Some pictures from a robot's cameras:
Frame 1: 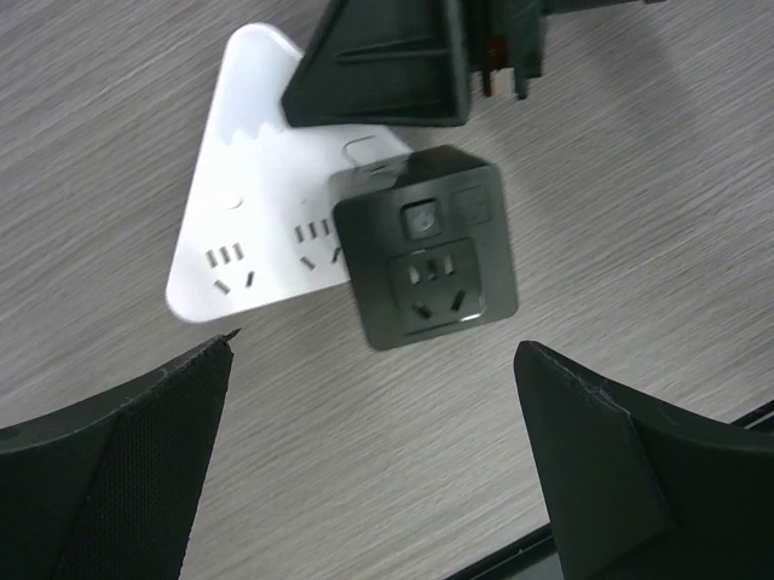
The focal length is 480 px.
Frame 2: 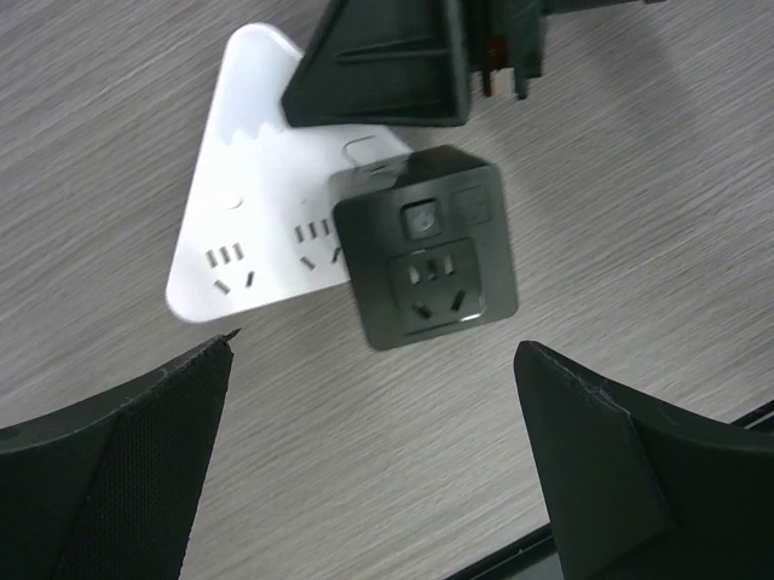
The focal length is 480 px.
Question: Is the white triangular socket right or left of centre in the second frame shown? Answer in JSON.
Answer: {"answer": "left"}

